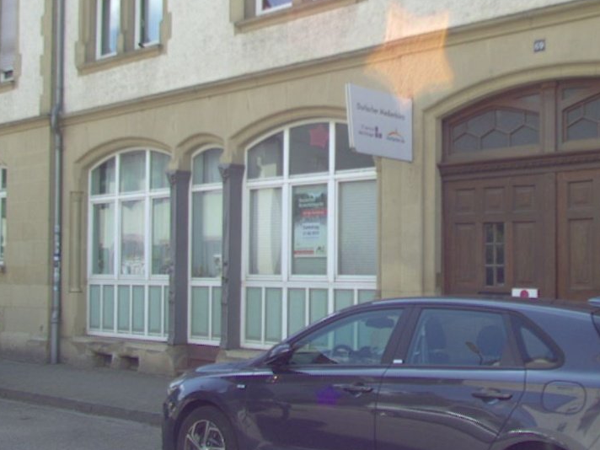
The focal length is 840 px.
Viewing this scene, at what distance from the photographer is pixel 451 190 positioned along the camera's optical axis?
962 centimetres

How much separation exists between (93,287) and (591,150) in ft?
29.1

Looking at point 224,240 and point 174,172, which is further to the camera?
point 174,172

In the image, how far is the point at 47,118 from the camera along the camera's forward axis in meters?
14.5

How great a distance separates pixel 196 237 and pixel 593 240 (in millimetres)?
6342

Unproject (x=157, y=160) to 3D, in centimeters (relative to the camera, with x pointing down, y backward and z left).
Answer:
(-102, -1386, 234)

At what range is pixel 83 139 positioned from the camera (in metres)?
14.2

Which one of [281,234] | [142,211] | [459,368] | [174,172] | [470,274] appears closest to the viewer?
[459,368]

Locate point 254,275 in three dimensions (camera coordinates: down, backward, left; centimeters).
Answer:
(70, -1190, 63)

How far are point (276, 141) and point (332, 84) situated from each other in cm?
207

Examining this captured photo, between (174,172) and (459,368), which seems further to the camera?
(174,172)

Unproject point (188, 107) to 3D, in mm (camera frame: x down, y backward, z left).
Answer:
(-1677, -12458, 1632)

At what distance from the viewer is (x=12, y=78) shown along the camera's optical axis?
15.4m

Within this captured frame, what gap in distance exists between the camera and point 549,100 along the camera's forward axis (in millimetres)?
8844

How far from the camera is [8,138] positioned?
15449 mm

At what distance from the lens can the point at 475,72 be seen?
361 inches

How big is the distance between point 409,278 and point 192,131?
4371mm

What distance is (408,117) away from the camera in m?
9.63

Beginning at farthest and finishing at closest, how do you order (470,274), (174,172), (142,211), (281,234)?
(142,211)
(174,172)
(281,234)
(470,274)

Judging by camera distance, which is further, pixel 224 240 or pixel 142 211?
pixel 142 211

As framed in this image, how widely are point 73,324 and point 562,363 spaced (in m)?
11.2

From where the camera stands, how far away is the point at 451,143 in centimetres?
972

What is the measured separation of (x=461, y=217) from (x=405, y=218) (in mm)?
637
